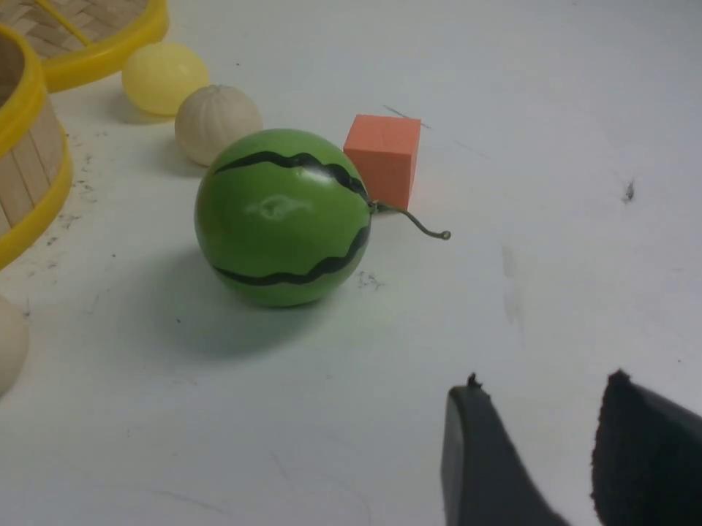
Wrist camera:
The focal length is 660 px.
I'm curious how wide the green ball at pixel 283,212 is. Reply in plain English.
6.9 centimeters
what is distance of the green ball at pixel 283,212 to the camera
Reply in plain English.
Approximately 24.7 centimeters.
depth of the orange block at pixel 380,148
Reply in plain English.
I'd estimate 31.7 centimeters.
